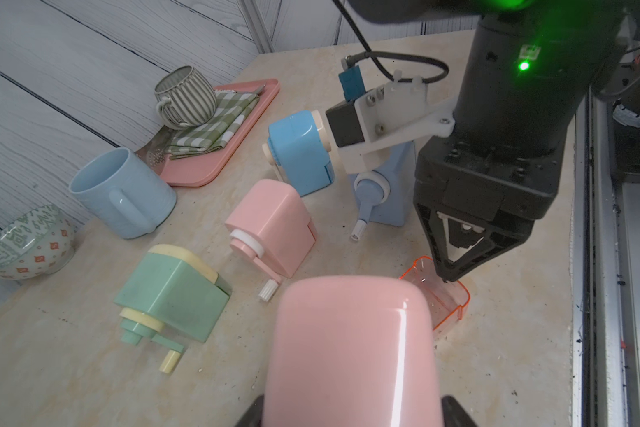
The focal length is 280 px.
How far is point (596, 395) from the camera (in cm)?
18.9
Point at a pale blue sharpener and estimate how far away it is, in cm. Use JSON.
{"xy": [297, 147], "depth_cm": 32.0}
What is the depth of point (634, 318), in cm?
20.6
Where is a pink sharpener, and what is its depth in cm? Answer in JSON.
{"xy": [270, 226], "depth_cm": 24.9}
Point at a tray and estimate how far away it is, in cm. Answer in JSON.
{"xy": [193, 171], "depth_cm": 46.2}
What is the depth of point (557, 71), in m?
0.113
